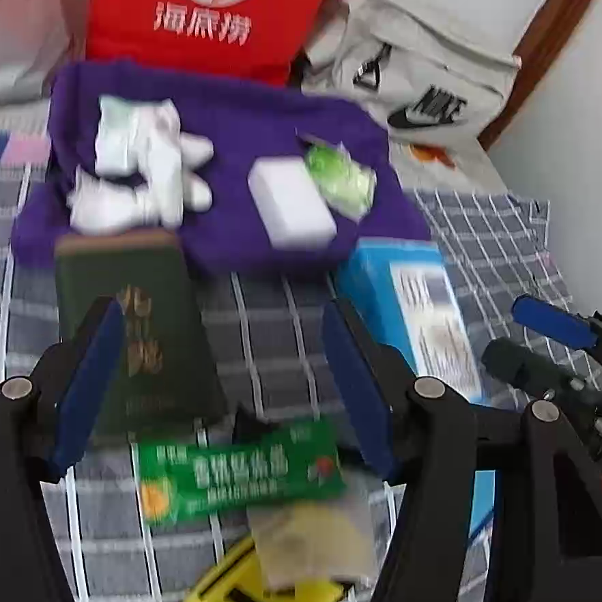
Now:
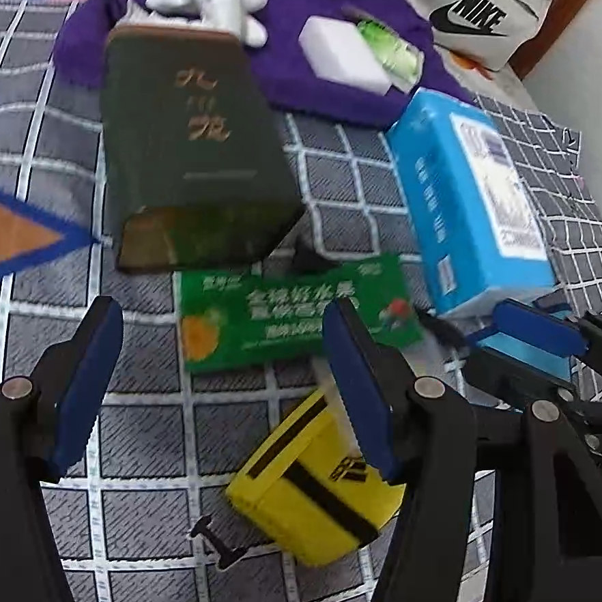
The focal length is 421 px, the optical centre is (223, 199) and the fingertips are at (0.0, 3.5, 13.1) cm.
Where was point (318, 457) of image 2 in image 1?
[251, 583]
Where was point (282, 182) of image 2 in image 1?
[210, 399]
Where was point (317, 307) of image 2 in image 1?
[252, 470]
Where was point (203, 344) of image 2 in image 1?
[158, 504]
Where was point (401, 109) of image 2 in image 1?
[346, 255]
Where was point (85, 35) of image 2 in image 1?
[37, 232]
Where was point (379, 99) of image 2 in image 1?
[324, 251]
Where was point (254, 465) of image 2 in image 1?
[204, 589]
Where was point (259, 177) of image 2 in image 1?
[189, 402]
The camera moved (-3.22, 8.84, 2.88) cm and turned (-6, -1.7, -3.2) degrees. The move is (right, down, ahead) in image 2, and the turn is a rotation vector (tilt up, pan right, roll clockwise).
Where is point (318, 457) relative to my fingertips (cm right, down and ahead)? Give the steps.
Match in image 1: (251, 583)
Lens distortion: too large to triangulate
Estimated depth ≈ 16.1 cm
Right of the camera ≈ 4.3 cm
Down from the camera ≈ 11.7 cm
Offset = (right, down, depth) - fingertips = (4.3, 11.7, 16.1) - (0.0, 3.5, 13.1) = (4.3, 8.2, 3.0) cm
Between the fingers? no
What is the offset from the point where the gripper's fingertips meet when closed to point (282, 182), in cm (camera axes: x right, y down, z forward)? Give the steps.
Match in image 1: (210, 399)
Lens distortion: too large to triangulate
Estimated depth ≈ 17.9 cm
Right of the camera = (x - centre x) × depth / focal length = (282 - 223) × 17.9 / 421 = 2.5 cm
Down from the camera = (y - centre y) × depth / focal length = (182 - 199) × 17.9 / 421 = -0.7 cm
Offset = (right, down, depth) - fingertips = (2.5, -0.7, 17.9) - (0.0, 3.5, 13.1) = (2.5, -4.2, 4.8) cm
Between the fingers? no
